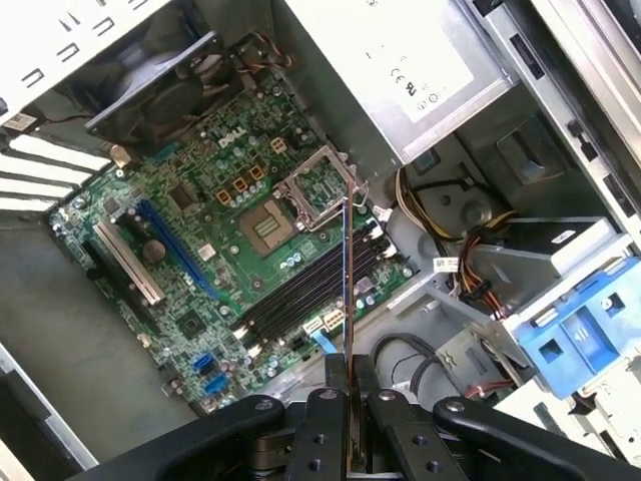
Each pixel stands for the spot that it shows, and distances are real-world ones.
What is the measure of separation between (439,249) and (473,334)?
8.2 cm

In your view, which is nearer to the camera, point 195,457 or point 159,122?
point 195,457

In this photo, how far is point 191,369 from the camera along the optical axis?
1.209 ft

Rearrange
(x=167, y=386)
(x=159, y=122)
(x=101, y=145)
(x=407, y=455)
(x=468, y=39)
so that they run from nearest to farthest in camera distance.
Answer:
(x=407, y=455)
(x=468, y=39)
(x=159, y=122)
(x=101, y=145)
(x=167, y=386)

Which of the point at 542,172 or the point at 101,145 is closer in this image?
the point at 542,172

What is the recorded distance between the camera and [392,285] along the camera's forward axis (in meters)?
0.37

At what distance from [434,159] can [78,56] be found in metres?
0.29

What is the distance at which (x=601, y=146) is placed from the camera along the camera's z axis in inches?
8.40

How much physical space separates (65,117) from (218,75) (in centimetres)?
9.7

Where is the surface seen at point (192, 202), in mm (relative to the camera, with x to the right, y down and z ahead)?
(-116, -38, 357)

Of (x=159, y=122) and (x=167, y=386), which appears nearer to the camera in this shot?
(x=159, y=122)

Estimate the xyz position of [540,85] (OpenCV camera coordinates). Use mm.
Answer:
(119, -86, 212)

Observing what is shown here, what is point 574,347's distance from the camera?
0.22 m

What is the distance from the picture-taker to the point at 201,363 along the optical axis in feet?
1.19

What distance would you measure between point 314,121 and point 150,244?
18.5cm

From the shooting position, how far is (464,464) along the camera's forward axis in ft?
0.33

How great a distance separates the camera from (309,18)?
215 mm

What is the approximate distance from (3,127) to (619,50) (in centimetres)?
32.4

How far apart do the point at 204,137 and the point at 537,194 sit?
11.04 inches

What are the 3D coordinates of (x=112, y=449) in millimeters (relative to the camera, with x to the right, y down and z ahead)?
(-141, 138, 264)

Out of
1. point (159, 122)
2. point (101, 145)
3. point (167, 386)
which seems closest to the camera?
point (159, 122)

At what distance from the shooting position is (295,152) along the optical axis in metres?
0.36

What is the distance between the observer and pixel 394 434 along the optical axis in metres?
0.09
